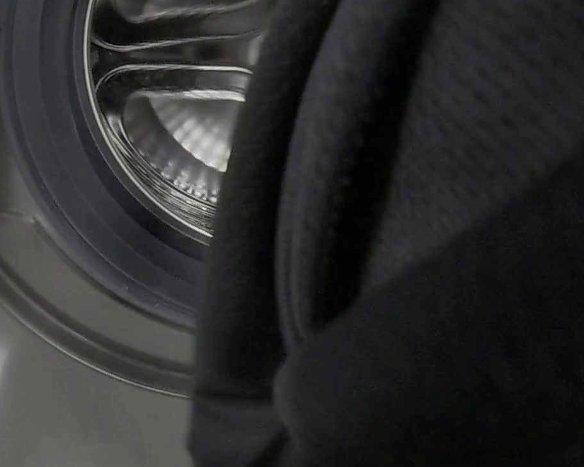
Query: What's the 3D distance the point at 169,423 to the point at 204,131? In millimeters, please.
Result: ~341 mm
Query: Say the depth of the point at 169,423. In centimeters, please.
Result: ~25.0 cm
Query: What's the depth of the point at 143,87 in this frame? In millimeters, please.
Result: ~403 mm
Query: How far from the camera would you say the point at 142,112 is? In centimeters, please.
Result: ~42.1 cm
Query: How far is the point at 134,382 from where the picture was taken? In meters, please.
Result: ~0.220 m
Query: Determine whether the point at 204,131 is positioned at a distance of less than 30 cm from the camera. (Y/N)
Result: N
